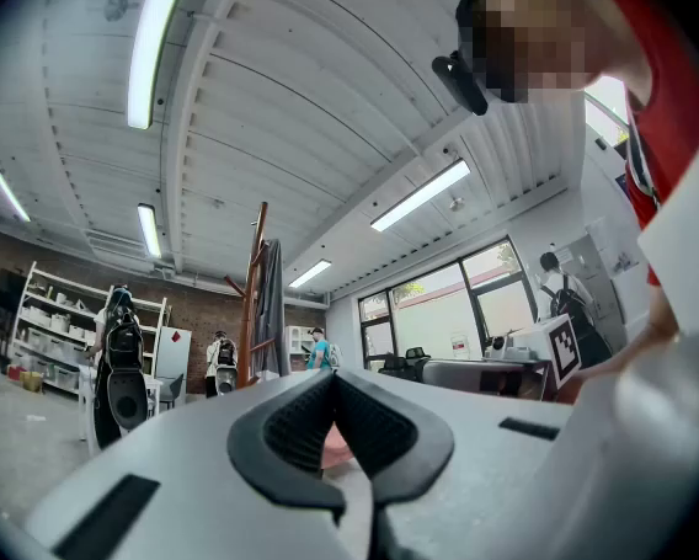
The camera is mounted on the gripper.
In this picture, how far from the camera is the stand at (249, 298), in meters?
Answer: 0.54 meters.
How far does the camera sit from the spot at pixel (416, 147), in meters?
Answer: 1.52 meters.
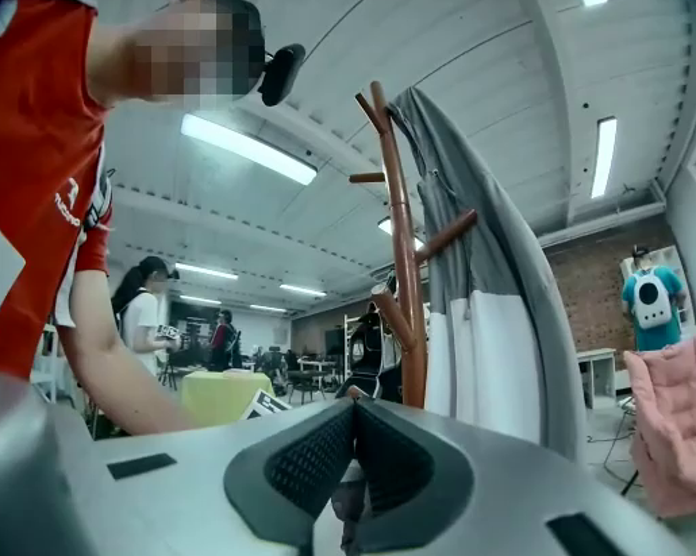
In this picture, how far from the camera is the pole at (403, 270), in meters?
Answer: 0.25 meters.
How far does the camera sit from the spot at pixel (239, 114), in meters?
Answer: 1.40 meters.
